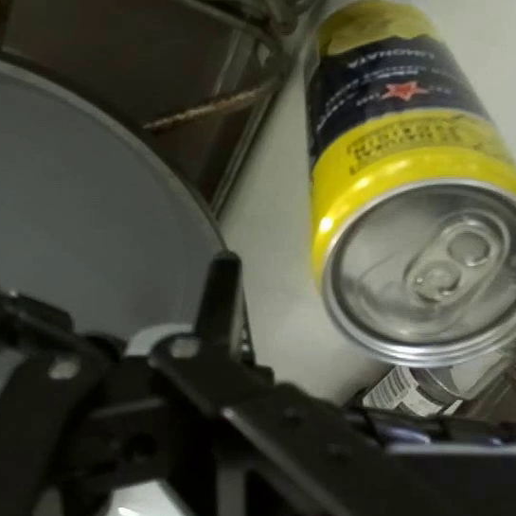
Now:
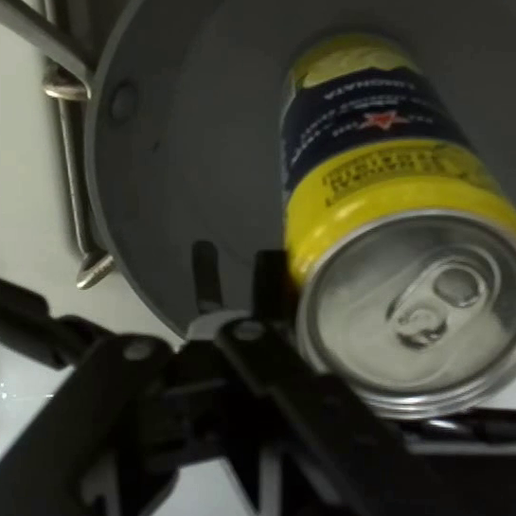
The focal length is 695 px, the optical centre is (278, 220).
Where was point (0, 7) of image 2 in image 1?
out of view
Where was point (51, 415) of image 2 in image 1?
on the gripper
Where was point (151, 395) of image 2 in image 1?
on the gripper
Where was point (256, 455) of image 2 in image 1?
on the gripper
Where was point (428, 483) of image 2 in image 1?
on the gripper
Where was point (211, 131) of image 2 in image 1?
out of view
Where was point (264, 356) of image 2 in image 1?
on the gripper
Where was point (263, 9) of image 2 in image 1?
out of view
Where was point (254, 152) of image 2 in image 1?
out of view
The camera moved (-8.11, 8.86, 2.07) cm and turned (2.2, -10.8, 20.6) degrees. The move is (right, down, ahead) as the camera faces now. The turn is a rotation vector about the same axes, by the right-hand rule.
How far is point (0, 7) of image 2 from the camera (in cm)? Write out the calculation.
Match in image 1: out of view, so can't triangulate
Estimated depth ≈ 21.1 cm
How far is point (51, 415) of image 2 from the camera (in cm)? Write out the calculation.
Match in image 1: it moves with the camera, so can't triangulate
Estimated depth ≈ 9.8 cm
